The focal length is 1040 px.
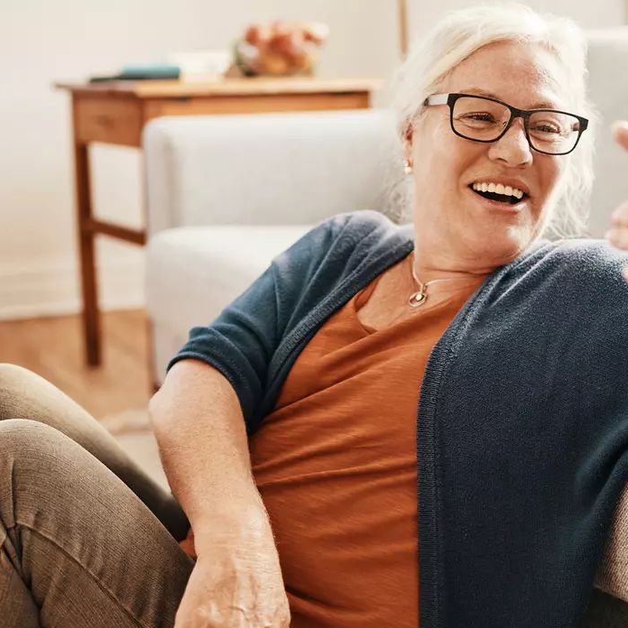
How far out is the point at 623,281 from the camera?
96 centimetres

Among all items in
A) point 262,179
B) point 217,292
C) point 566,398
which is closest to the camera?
point 566,398

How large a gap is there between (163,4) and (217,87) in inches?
53.0

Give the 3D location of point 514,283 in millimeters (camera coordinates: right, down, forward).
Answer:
(205, -31, 1052)

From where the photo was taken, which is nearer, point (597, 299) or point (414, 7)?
point (597, 299)

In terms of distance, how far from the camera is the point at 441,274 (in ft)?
3.81

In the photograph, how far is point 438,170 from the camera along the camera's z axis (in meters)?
1.14

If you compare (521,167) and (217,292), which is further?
(217,292)

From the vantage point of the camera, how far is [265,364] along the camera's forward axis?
117 cm

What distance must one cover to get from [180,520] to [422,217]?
46 centimetres

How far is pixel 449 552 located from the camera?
935 millimetres

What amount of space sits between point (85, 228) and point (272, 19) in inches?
54.6

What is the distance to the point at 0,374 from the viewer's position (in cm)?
119

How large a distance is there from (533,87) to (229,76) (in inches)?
71.8

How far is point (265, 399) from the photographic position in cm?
115

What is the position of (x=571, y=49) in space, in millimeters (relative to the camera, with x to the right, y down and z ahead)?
(285, -293, 1139)

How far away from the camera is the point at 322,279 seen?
121 centimetres

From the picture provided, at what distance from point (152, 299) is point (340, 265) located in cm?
104

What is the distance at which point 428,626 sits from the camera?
93 centimetres

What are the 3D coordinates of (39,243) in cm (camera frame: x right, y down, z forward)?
(-100, -26, 376)

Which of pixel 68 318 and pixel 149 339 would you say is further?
pixel 68 318

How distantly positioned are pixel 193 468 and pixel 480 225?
0.39 metres

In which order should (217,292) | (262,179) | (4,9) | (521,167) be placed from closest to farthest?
1. (521,167)
2. (217,292)
3. (262,179)
4. (4,9)
